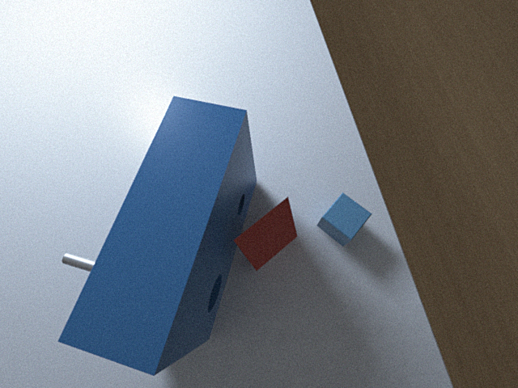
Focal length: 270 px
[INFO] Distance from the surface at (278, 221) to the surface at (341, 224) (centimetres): 6 cm
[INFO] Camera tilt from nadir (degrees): 21°
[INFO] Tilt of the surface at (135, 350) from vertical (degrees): 90°
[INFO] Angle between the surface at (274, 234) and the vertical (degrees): 15°
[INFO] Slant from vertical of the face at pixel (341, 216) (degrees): 90°
